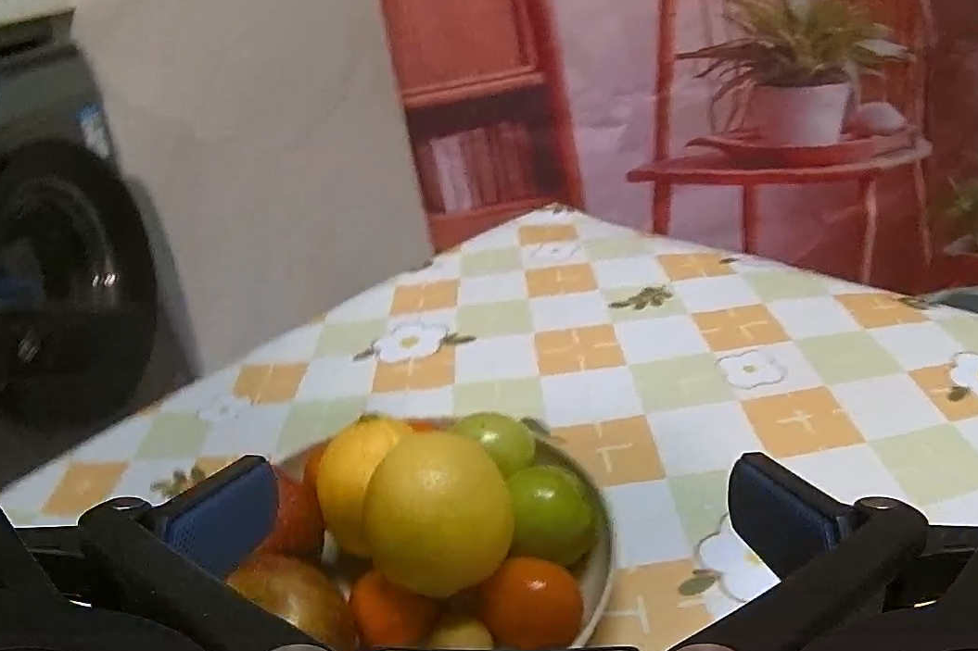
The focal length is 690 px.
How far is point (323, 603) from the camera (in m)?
0.225
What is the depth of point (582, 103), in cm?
85.1
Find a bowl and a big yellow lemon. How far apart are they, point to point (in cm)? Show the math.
Bowl: pixel (594, 571), depth ≈ 26.0 cm
Big yellow lemon: pixel (440, 521), depth ≈ 23.0 cm
Difference in the image plane ≈ 6.7 cm
Depth difference = 26.0 - 23.0 = 3.0 cm
Straight-line distance = √(difference in the image plane² + depth difference²) = √(6.7² + 3.0²) = 7.3 cm
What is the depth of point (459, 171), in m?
0.891
